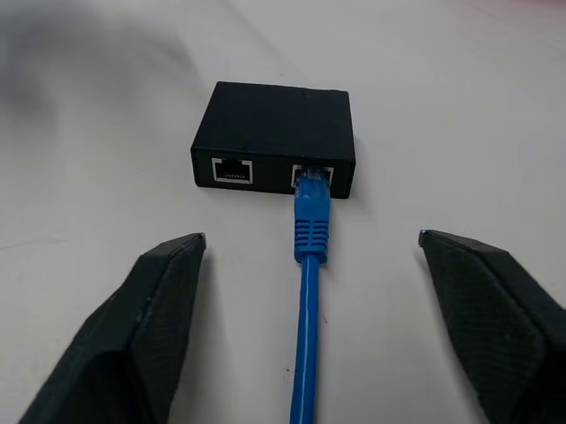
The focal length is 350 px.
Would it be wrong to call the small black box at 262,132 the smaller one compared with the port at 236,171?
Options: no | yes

yes

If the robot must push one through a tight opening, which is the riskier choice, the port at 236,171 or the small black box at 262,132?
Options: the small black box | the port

the small black box

